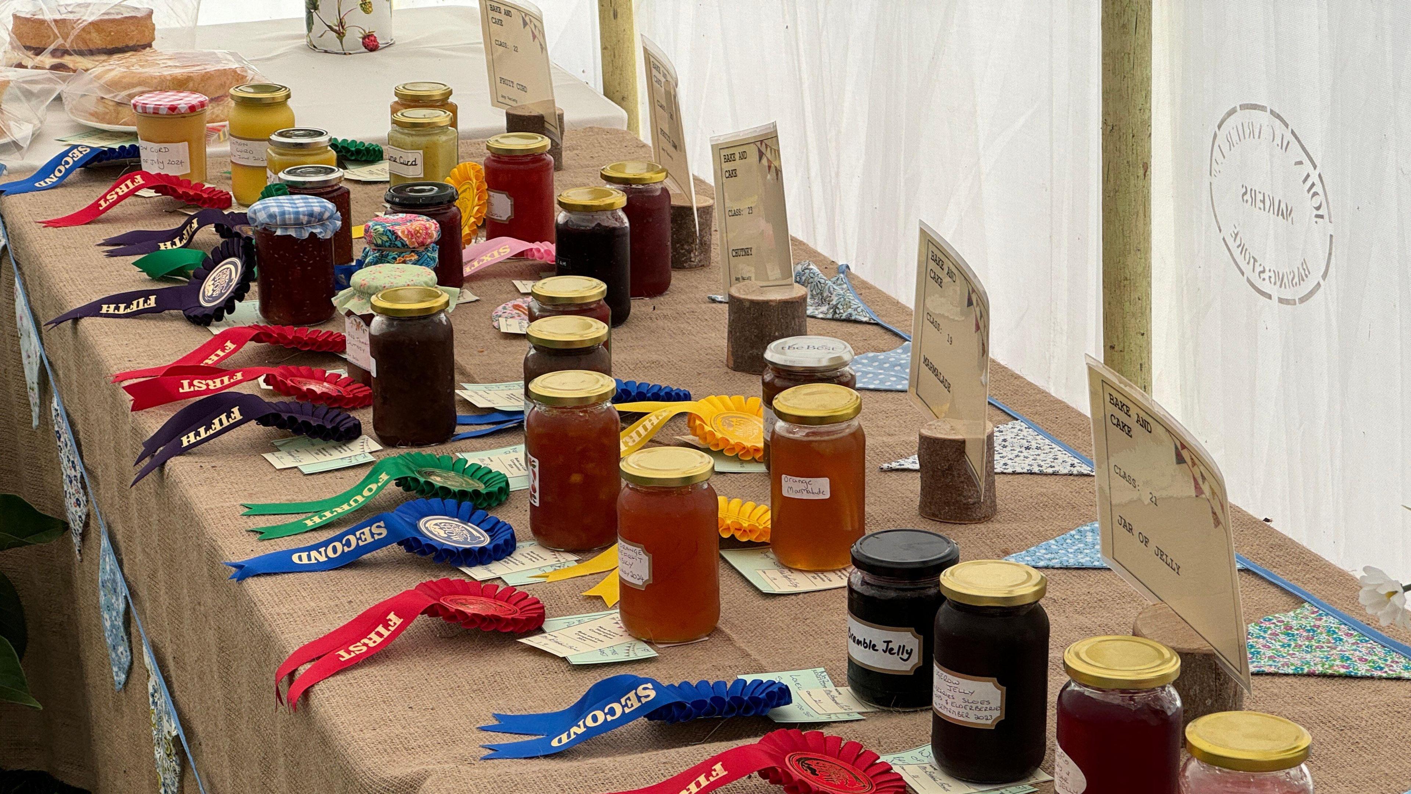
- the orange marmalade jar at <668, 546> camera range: 1.41 metres
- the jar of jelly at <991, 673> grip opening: 0.06 metres
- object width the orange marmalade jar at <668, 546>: 0.06 metres
